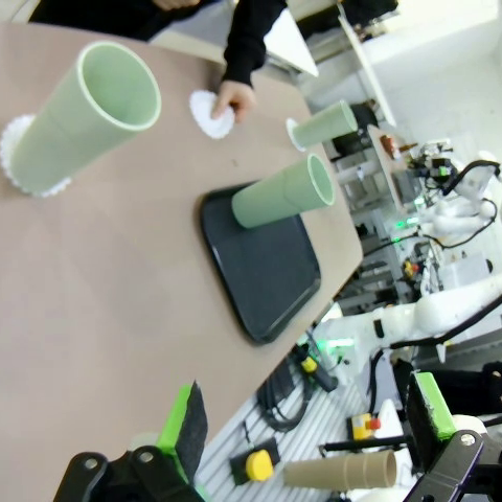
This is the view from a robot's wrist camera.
How broad is the cup seen at column 301, row 187?
A) 0.142 m
B) 0.285 m
C) 0.071 m
Answer:
C)
how long is the cup seen at column 301, row 187 actually, not in the image
A) 0.083 m
B) 0.173 m
C) 0.120 m
Answer:
B)
Estimate the distance between the camera and the cup seen at column 301, row 187.
A) 2.998 m
B) 0.983 m
C) 1.717 m
D) 0.563 m
Answer:
D)
